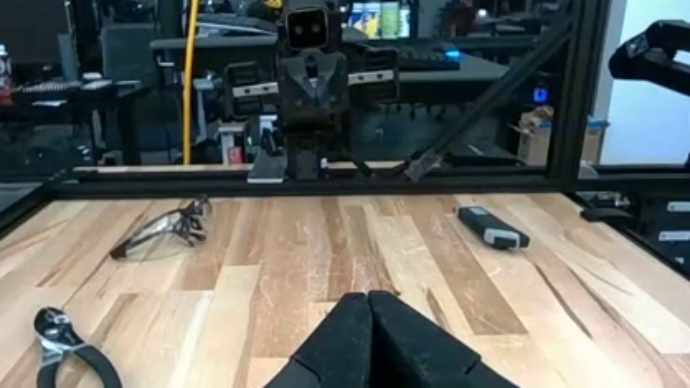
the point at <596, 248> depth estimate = 58.4 cm.
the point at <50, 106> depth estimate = 182.9 cm.
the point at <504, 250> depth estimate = 58.0 cm.
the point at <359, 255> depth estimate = 57.1 cm.
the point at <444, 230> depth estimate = 63.2 cm.
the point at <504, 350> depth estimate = 41.2 cm.
